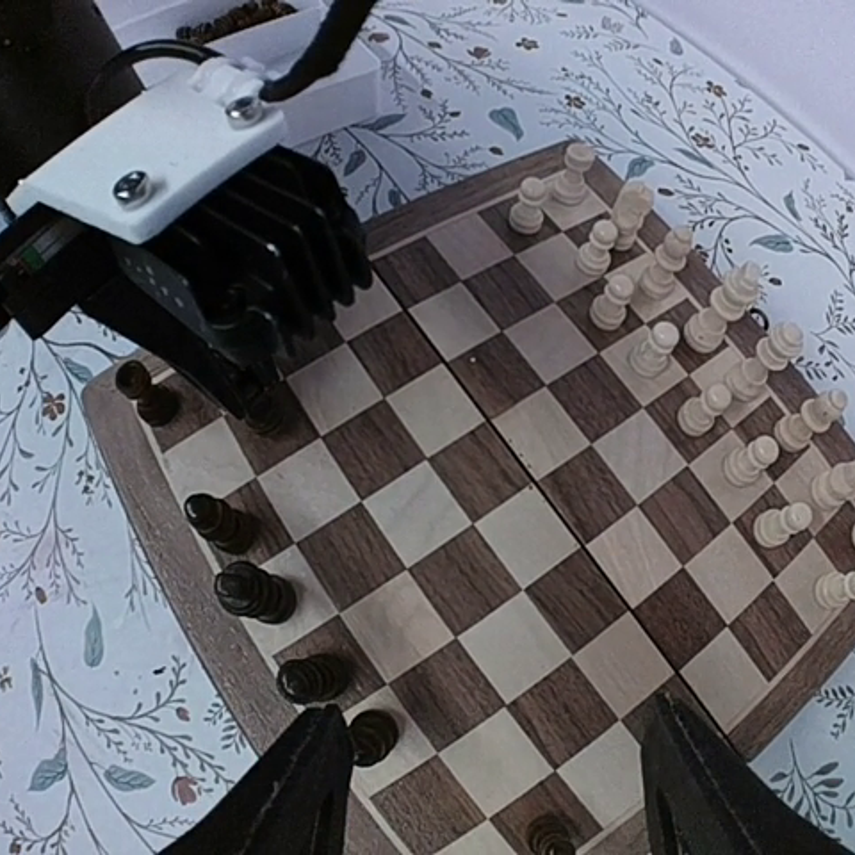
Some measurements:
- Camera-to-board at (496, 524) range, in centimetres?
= 22.4
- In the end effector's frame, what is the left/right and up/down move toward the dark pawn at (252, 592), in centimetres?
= left: 6.7 and down: 2.4
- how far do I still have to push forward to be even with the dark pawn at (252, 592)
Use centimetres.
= 6.2
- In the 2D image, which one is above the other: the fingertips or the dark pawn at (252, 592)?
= The dark pawn at (252, 592)
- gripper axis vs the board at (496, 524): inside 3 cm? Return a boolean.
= False
